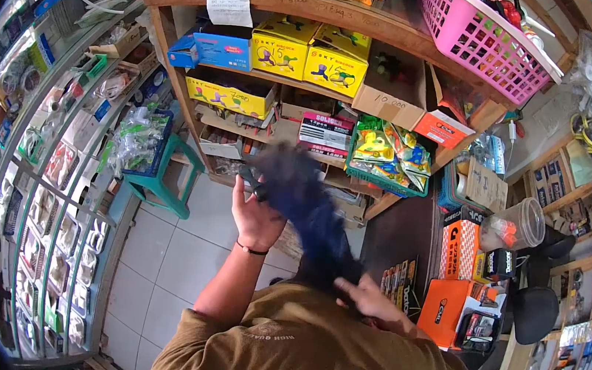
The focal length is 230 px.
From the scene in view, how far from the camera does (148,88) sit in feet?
3.669

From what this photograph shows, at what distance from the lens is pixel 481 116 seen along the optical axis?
432mm

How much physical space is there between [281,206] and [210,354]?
232mm

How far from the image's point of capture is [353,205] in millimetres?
1247

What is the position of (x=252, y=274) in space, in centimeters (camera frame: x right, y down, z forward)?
(-7.3, 14.8, 35.3)

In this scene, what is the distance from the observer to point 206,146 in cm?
97.7

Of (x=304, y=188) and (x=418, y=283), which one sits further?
(x=418, y=283)

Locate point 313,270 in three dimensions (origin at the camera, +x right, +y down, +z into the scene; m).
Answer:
(0.027, 0.136, 0.341)

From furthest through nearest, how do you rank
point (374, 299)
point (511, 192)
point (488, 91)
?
point (511, 192)
point (488, 91)
point (374, 299)

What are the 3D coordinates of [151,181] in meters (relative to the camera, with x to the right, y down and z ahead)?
(-0.708, -0.009, 0.953)

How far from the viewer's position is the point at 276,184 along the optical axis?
0.335m

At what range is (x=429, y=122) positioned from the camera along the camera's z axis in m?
0.518

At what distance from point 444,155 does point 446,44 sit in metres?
0.421

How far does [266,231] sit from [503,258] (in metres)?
0.642

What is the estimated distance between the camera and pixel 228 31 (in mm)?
503

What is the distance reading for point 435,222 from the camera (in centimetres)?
66.3

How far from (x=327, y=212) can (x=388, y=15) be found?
15.51 inches

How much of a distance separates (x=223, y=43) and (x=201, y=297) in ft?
1.951

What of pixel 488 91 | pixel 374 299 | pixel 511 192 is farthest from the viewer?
pixel 511 192

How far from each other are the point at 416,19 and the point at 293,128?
1.849 ft

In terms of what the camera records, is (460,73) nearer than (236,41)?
Yes

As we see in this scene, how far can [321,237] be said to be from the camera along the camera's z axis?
326 mm

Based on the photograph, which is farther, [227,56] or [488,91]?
[227,56]
